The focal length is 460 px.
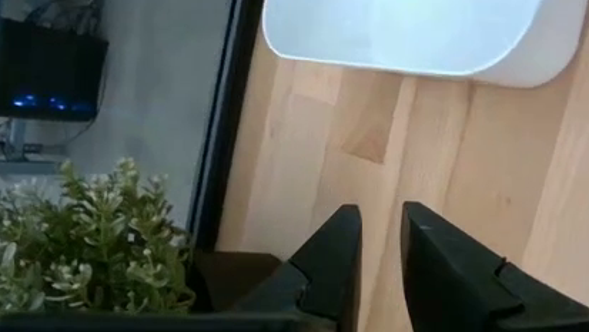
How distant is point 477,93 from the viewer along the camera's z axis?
0.788ft

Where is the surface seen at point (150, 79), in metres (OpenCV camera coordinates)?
(-0.688, -0.421, 2.269)

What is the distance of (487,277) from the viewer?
69mm

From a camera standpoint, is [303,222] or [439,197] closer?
[439,197]

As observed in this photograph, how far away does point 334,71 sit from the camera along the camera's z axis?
31.4cm

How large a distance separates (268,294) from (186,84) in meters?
2.07

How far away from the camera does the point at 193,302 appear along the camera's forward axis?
244 mm

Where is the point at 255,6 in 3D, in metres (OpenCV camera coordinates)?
(-0.031, -0.129, 0.372)

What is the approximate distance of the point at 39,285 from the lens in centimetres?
21.2

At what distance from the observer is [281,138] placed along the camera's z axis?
35.0 cm

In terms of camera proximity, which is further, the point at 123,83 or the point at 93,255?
the point at 123,83

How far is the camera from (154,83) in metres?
2.23

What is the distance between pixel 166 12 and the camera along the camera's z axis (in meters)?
2.18

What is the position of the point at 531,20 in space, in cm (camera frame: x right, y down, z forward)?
(7.9, -4.9, 14.7)

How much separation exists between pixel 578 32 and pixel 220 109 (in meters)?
0.26

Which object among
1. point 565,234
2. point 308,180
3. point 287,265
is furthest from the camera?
point 308,180

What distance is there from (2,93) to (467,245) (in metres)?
2.73

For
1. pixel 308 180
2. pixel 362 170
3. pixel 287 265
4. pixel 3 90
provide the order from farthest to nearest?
pixel 3 90, pixel 308 180, pixel 362 170, pixel 287 265

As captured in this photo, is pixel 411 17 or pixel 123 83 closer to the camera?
pixel 411 17

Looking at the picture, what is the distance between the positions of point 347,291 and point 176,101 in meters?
2.12

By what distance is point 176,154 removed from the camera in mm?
2090

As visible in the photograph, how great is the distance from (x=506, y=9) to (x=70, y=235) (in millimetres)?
247

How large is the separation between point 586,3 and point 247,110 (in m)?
0.25
